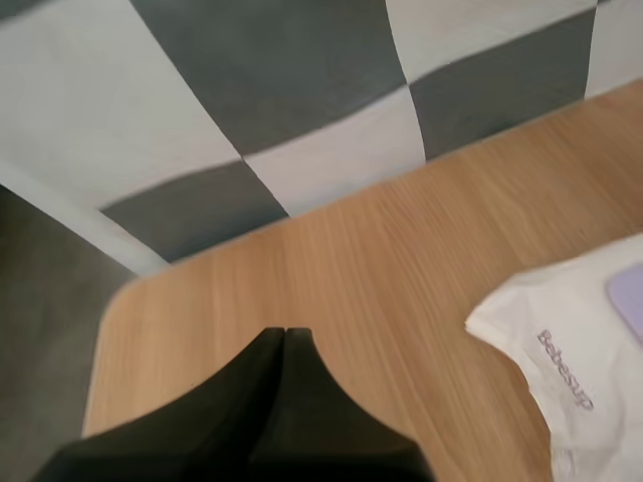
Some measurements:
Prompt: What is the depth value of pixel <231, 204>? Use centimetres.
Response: Maybe 38.7 centimetres.

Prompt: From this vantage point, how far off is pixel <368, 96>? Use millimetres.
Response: Looks like 324 millimetres.

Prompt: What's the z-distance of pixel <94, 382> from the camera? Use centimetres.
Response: Its depth is about 41.1 centimetres.

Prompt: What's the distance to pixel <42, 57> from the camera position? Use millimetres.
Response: It's roughly 250 millimetres from the lens.

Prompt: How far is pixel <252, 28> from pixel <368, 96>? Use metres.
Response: approx 0.107 metres

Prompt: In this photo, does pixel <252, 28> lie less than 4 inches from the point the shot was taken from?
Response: No

